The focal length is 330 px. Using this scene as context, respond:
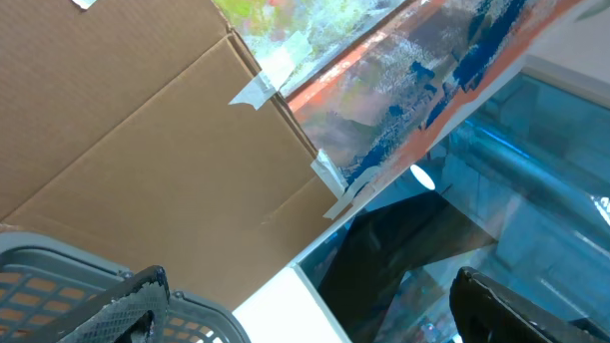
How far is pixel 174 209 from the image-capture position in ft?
1.904

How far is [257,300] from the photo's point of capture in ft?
2.937

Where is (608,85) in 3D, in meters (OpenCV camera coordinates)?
(0.764, -0.217, 0.802)

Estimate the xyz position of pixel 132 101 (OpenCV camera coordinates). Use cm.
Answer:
(-23.2, -9.4, 43.5)

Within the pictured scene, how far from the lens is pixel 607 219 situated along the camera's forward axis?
2.022m

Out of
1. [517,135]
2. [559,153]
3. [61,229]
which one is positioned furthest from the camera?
[517,135]

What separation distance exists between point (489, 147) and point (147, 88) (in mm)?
2768

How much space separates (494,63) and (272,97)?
2.185 ft

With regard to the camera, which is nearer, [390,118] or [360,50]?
[360,50]

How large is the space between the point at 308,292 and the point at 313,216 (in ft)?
0.697

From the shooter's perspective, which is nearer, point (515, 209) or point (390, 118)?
point (390, 118)

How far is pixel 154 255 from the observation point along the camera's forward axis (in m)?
0.619

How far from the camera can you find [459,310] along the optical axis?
91 millimetres

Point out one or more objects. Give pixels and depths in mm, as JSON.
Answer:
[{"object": "cardboard box", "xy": [137, 141], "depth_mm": 469}]

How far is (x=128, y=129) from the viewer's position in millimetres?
452

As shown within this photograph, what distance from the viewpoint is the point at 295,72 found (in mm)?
551

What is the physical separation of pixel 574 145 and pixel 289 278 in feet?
6.947

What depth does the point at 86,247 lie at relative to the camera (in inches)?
20.84
